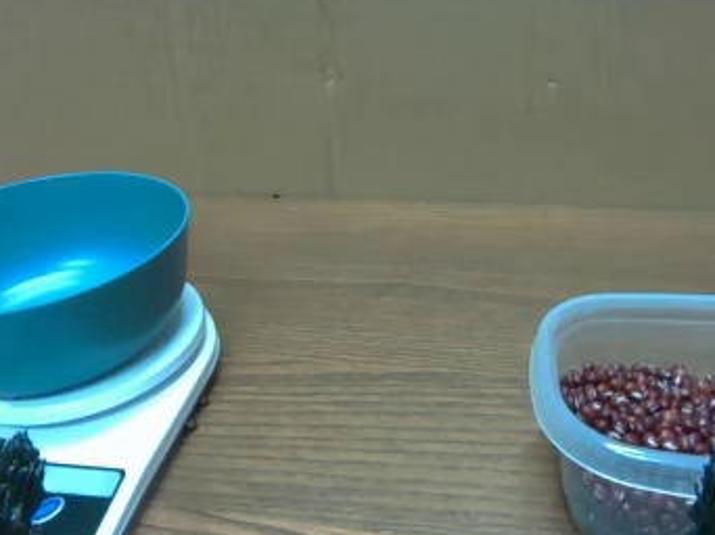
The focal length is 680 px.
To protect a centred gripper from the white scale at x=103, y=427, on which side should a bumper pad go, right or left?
Left.
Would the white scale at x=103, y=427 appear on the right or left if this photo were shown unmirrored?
Left.
